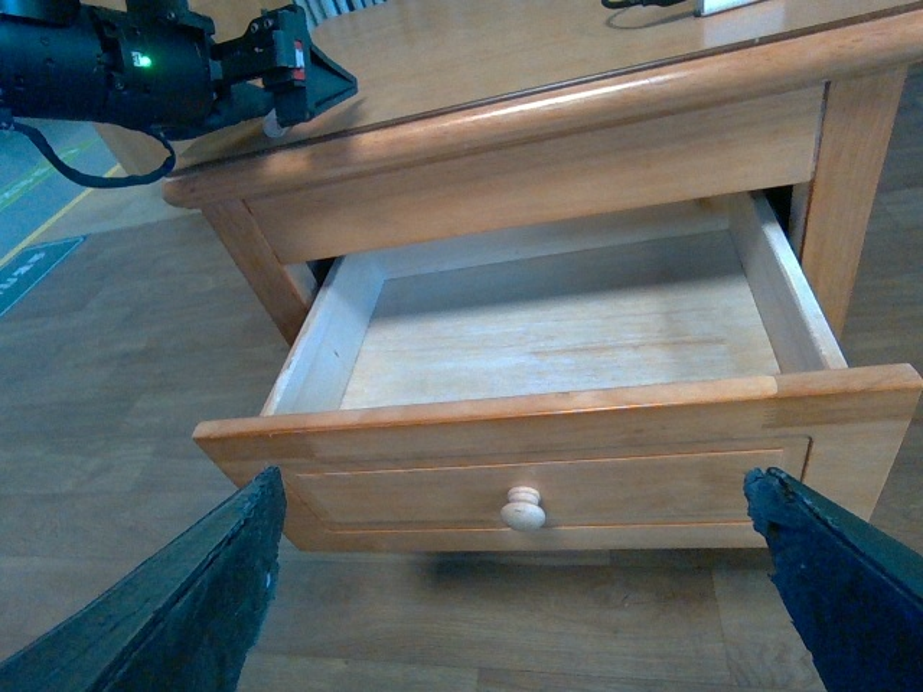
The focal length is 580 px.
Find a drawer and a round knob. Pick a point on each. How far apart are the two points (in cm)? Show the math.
Drawer: pixel (613, 364), depth ≈ 43.1 cm
Round knob: pixel (521, 515), depth ≈ 31.7 cm
Gap across the image ≈ 11.5 cm
Depth gap = 43.1 − 31.7 = 11.4 cm
Distance = √(gap across the image² + depth gap²) = √(11.5² + 11.4²) = 16.2 cm
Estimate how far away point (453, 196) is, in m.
0.388
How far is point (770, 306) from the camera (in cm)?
39.2
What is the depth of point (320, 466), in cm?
34.2
